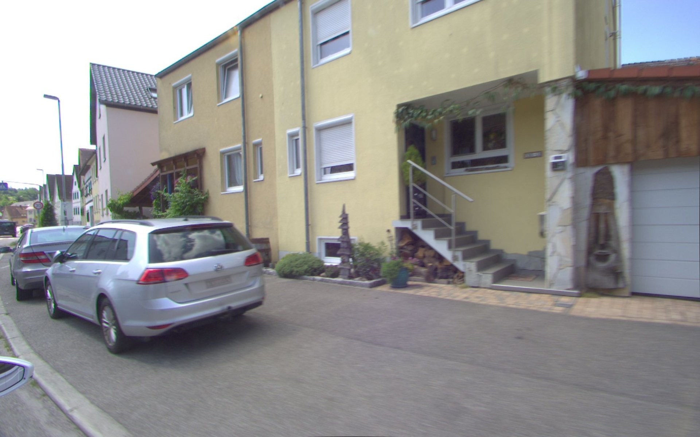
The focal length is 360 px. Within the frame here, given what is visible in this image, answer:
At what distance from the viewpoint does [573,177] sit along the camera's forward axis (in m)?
5.48

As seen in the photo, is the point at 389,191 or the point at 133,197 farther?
the point at 133,197

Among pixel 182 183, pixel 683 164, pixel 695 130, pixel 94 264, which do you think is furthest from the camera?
pixel 182 183

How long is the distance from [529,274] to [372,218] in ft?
11.0

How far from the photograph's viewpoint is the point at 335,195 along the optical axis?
8514 mm

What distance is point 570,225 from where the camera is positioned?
5522 mm

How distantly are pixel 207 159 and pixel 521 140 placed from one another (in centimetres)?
957

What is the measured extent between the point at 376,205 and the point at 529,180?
3.10 meters

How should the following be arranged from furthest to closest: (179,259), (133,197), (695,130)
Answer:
(133,197) → (695,130) → (179,259)

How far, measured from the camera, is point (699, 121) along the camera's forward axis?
479 centimetres

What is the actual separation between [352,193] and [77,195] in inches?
2723

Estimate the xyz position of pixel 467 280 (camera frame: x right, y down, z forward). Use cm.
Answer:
(213, 97, 650)

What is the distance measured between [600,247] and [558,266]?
0.65 metres

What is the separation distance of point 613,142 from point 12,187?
179ft

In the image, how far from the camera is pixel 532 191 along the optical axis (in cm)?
709

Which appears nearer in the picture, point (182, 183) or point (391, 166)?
point (391, 166)

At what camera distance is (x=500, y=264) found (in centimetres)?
743

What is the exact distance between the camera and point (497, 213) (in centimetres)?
752

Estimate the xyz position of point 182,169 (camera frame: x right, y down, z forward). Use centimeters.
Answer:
(-674, -216, 1439)

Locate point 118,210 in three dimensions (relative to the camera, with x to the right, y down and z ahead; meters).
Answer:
(-10.93, -0.65, 16.87)

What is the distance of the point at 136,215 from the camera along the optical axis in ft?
57.6

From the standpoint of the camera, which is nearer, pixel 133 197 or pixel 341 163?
pixel 341 163

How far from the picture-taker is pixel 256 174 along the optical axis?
34.4 feet
